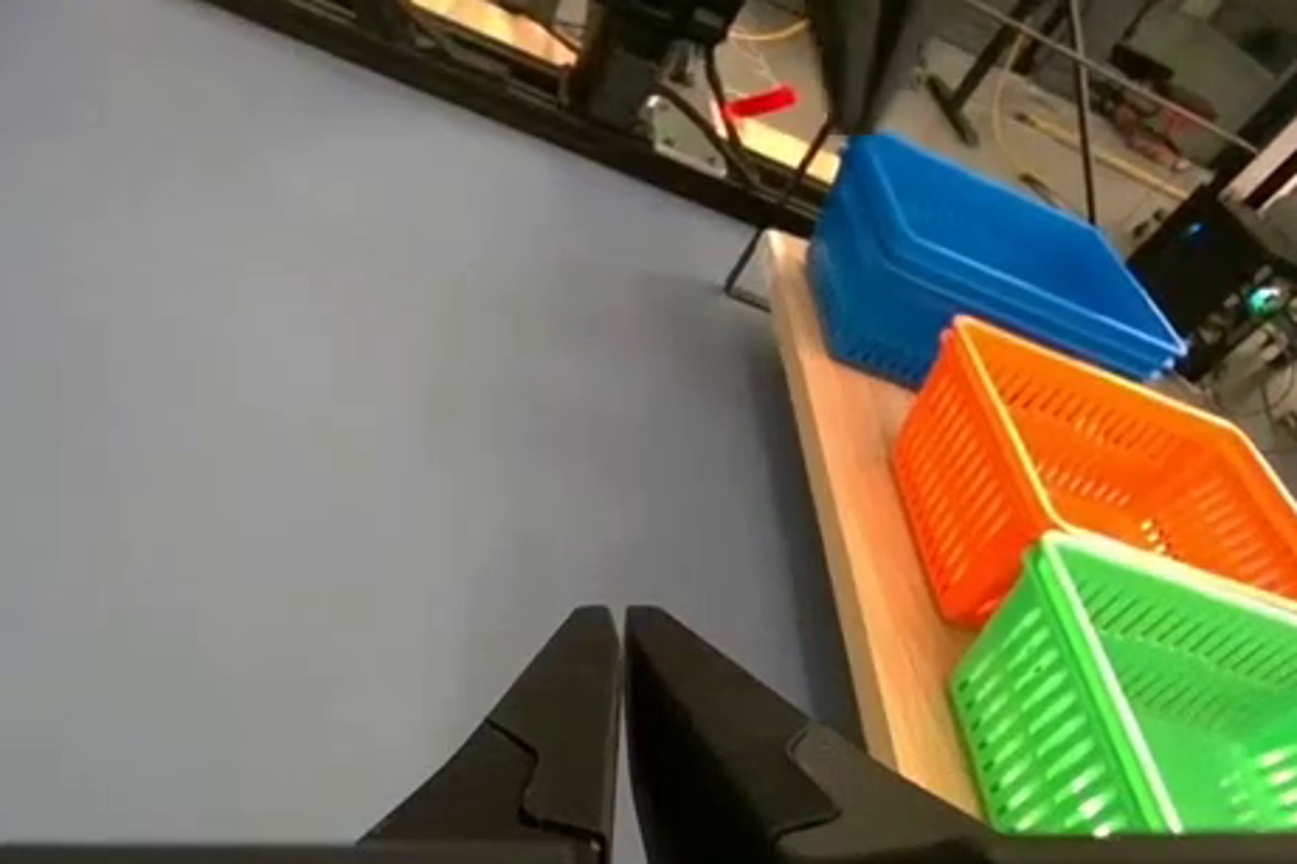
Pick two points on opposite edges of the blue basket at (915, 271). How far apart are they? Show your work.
Actual span ≈ 16.8 cm
Opposite edges: (819, 227), (1155, 373)
Apparent span = √((1155 - 819)² + (373 - 227)²) = 366 px
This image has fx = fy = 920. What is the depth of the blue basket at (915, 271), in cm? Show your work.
Distance from the camera = focal length × actual span / apparent span = 920 × 16.8 / 366 = 42.2 cm
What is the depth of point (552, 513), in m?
0.356
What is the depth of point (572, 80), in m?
0.570
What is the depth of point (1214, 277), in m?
2.875
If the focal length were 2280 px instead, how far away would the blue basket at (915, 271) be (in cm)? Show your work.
Distance from the camera = focal length × actual span / apparent span = 2280 × 16.8 / 366 = 104.7 cm
